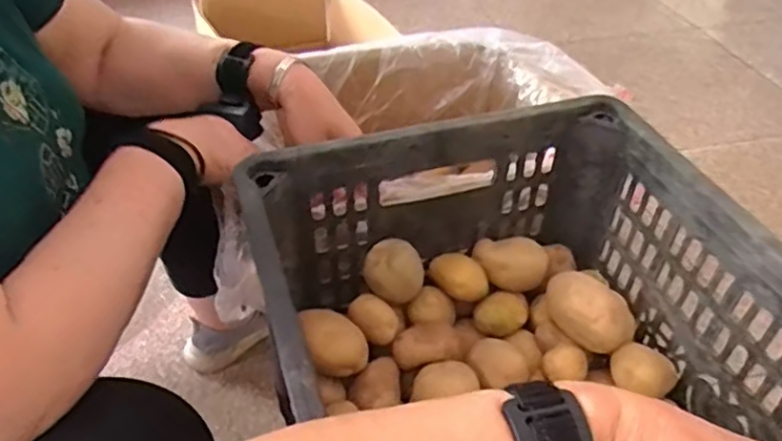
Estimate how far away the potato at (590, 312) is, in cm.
56.0
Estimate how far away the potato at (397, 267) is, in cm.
57.9
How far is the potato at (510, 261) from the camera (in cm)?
60.7
